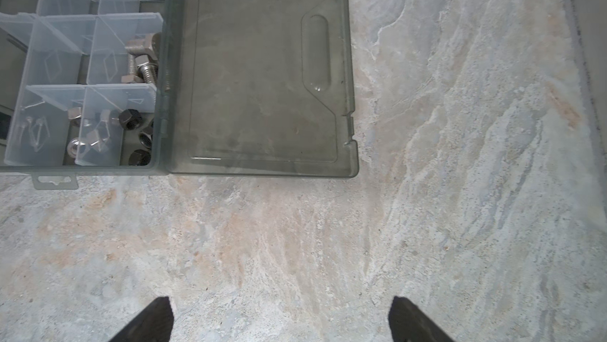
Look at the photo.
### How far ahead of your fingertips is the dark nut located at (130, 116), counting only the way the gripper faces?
Approximately 8.0 inches.

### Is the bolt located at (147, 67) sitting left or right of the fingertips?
Hmm, left.

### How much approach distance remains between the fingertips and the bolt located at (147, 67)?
About 9.3 inches along the axis.

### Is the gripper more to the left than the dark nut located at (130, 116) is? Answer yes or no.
no

